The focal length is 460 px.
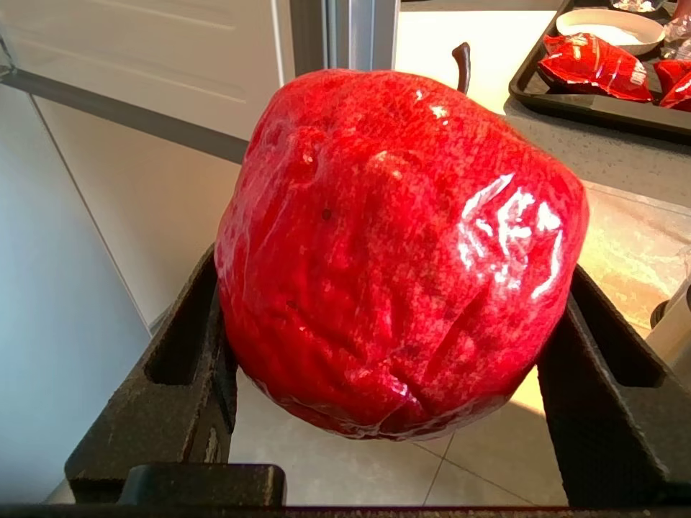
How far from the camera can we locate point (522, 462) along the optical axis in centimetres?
99.9

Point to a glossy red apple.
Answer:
(398, 252)

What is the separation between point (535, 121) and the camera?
1.272 feet

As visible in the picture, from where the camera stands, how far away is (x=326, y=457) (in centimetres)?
100.3

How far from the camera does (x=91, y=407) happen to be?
3.023 feet

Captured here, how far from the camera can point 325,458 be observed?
100.1cm

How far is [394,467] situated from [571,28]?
870 mm

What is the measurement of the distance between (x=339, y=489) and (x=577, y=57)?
2.930 feet

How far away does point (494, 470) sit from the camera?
0.986 metres

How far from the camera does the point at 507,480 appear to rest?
0.971 metres

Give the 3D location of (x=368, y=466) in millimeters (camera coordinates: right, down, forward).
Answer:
(51, 450, 989)

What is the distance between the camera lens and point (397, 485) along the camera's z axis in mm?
961

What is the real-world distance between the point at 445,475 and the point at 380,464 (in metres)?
0.141

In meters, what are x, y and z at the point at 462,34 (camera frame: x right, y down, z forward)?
(0.136, -0.261, 0.535)

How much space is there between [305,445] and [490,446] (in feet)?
1.360
